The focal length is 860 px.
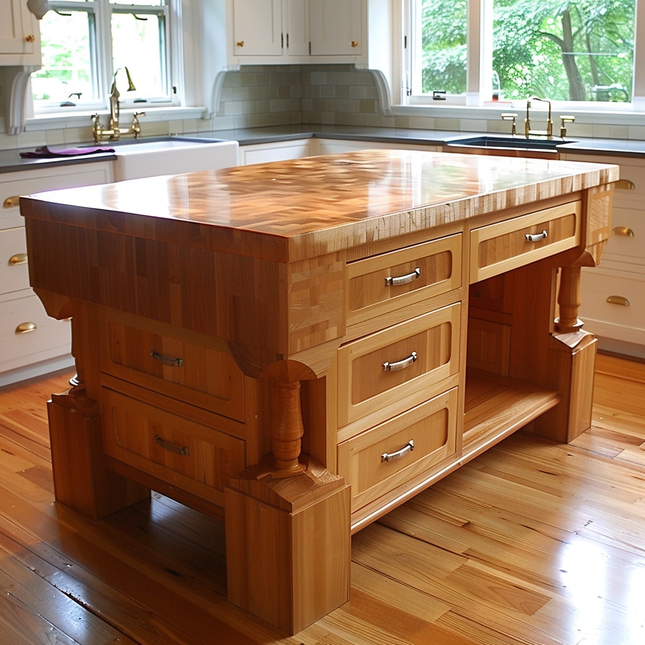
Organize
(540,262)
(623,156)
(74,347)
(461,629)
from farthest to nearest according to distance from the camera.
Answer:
1. (623,156)
2. (540,262)
3. (74,347)
4. (461,629)

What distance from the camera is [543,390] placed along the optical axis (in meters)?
2.86

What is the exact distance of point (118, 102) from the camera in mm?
4422

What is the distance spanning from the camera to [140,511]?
7.98 ft

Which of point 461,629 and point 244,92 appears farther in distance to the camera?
point 244,92

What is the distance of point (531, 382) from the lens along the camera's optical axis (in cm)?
292

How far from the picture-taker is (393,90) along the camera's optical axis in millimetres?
5156

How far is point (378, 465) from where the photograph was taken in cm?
209

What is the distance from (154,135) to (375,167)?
237cm

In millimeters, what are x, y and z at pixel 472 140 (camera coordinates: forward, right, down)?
(4383, 765, -929)

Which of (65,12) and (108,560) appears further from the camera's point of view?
(65,12)

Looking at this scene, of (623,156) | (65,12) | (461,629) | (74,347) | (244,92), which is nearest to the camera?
(461,629)

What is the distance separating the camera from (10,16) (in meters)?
3.53

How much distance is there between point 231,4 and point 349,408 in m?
3.36

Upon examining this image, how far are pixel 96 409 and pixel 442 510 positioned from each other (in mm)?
1002

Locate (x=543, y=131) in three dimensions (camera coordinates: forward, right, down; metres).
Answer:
(4.49, 1.16, -1.00)

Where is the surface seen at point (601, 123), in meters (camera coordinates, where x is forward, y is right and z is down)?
(4.33, 1.41, -1.00)

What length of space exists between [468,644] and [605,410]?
1571 mm

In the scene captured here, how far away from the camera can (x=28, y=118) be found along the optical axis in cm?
410

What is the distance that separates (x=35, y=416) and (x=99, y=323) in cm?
110

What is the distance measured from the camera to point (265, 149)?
462cm

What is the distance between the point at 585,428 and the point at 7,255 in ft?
7.50

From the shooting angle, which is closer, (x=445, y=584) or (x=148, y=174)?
(x=445, y=584)
